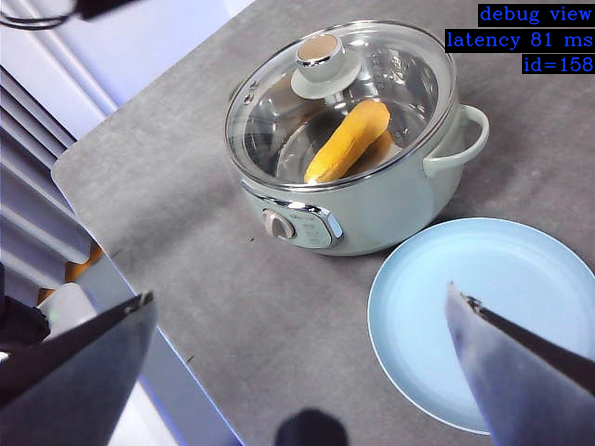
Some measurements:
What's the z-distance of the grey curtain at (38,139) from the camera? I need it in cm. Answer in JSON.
{"value_cm": 140.2}

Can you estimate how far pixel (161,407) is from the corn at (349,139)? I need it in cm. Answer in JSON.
{"value_cm": 34.7}

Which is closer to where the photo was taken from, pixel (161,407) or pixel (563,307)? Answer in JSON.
{"value": "pixel (563,307)"}

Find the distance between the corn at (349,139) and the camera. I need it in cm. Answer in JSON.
{"value_cm": 46.2}

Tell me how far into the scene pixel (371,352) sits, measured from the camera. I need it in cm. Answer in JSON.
{"value_cm": 40.7}

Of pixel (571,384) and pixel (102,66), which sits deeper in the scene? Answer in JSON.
{"value": "pixel (102,66)"}

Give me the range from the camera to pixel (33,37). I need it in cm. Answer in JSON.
{"value_cm": 121.4}

